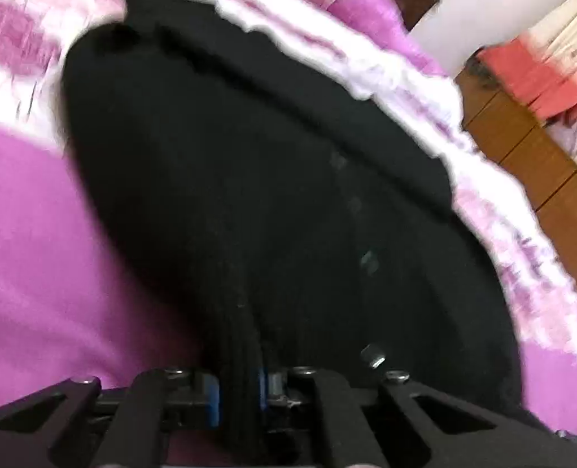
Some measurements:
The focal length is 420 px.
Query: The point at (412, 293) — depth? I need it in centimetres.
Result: 24.8 cm
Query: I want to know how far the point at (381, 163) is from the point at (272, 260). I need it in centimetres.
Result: 21.3 cm
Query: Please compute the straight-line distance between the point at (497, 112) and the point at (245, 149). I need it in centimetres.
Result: 230.0 cm
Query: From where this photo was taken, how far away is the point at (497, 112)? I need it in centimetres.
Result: 209.8 cm
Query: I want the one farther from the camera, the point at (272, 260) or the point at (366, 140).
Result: The point at (366, 140)
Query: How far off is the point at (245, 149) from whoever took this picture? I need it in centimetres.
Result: 24.5 cm
